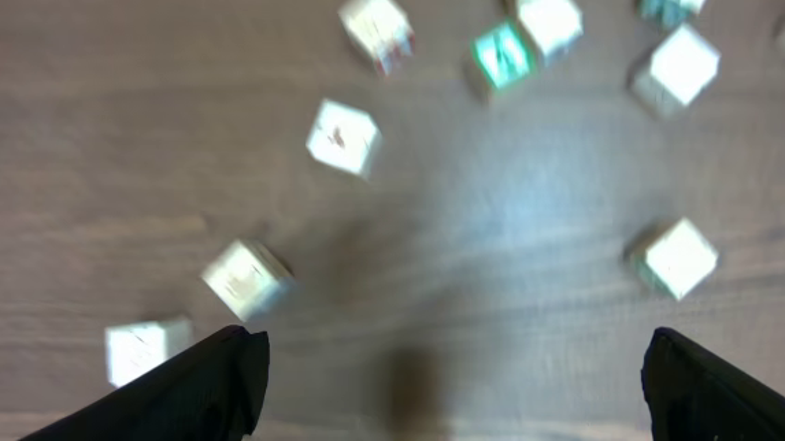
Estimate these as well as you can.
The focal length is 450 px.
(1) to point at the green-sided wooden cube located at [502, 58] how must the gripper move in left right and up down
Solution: 3.6 centimetres to the right and 3.1 centimetres up.
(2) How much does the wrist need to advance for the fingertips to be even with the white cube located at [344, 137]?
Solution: ~16.9 centimetres.
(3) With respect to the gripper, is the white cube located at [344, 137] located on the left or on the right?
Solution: Left.
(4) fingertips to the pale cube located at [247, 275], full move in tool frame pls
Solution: 10.6 centimetres to the left, 7.6 centimetres down and 13.0 centimetres forward.
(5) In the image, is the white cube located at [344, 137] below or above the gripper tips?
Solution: Above.
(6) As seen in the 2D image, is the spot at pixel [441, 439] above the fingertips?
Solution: No.
